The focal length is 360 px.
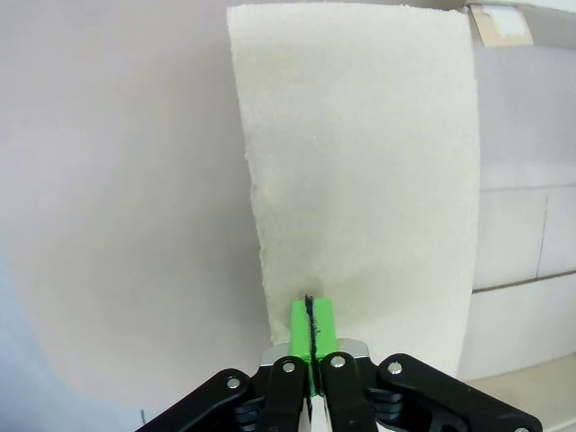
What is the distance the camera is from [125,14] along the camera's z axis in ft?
0.85

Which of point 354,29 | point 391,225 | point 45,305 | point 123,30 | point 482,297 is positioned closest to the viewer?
point 354,29

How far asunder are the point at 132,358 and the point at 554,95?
0.52m

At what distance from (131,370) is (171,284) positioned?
0.15 metres

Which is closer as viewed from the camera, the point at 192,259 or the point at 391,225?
the point at 391,225

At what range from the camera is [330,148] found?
15.6 centimetres

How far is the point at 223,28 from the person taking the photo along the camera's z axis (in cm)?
25.9

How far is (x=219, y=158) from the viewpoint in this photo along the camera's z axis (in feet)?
0.96

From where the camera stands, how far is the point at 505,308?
309 mm

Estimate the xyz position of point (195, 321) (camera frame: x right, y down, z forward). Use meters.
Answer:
(-0.095, 0.107, 0.347)

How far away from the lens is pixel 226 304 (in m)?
0.34

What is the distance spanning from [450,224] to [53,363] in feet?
1.71

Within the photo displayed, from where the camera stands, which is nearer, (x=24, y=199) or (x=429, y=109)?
(x=429, y=109)

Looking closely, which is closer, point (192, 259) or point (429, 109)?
point (429, 109)

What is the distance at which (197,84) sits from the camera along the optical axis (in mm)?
276

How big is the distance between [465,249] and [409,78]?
91 mm

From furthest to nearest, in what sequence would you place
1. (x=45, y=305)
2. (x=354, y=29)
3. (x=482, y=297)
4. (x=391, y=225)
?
1. (x=45, y=305)
2. (x=482, y=297)
3. (x=391, y=225)
4. (x=354, y=29)

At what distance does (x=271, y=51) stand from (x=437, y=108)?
0.08 m

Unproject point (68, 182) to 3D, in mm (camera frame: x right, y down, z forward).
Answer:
(-220, -36, 314)

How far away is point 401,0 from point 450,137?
0.16 meters

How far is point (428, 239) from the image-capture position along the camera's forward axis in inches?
6.62

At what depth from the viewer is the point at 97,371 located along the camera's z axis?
0.39 meters

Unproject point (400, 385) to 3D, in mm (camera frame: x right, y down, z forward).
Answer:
(33, 50, 94)
